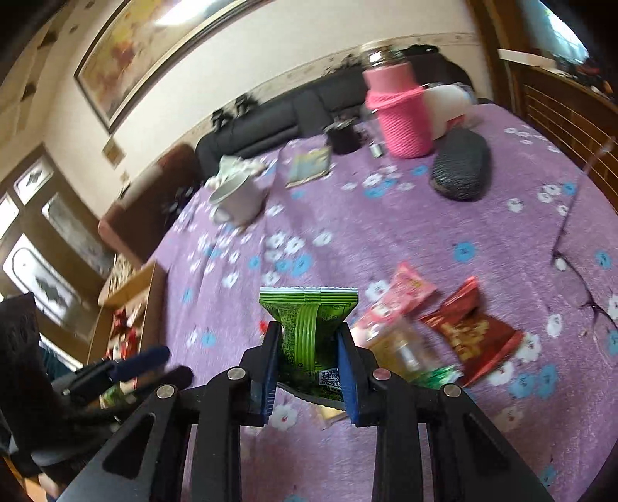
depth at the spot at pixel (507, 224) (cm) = 17
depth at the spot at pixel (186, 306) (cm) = 31
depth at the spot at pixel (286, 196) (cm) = 38
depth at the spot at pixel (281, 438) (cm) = 15
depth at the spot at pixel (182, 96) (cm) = 129
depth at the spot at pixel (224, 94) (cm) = 130
